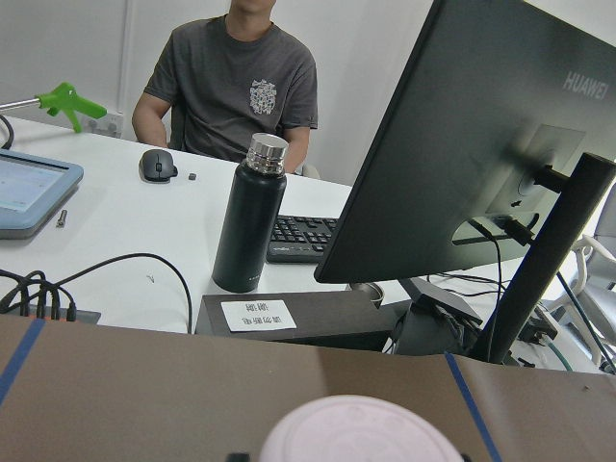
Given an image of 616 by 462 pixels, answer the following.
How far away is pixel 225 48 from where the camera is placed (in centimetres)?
131.5

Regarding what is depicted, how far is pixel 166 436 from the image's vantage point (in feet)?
1.055

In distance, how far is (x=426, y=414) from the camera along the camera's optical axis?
40.8cm

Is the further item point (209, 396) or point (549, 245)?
point (549, 245)

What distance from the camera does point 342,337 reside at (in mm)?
529

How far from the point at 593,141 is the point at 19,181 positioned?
82.8 centimetres

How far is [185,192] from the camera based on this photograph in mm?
865

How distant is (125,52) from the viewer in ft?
6.541

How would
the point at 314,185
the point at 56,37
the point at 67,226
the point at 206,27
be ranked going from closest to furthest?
the point at 67,226 → the point at 314,185 → the point at 206,27 → the point at 56,37

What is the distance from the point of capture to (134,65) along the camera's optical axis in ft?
6.675

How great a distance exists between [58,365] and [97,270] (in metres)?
0.282

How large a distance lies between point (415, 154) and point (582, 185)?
0.721 ft

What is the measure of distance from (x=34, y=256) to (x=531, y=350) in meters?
0.761

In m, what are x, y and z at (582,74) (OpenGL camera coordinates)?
(0.299, 0.170, -0.485)

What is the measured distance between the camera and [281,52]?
133.8cm

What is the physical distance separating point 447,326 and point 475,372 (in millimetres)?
171

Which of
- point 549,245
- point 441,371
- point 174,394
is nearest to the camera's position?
point 174,394

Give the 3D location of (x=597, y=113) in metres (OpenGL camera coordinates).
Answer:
(0.356, 0.144, -0.548)

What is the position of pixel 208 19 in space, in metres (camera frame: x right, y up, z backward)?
(-0.305, 0.635, -1.344)

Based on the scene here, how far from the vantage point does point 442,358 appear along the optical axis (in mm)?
477

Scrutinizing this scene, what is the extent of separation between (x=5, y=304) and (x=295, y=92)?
42.68 inches

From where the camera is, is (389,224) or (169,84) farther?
(169,84)

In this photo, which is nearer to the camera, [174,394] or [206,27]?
[174,394]
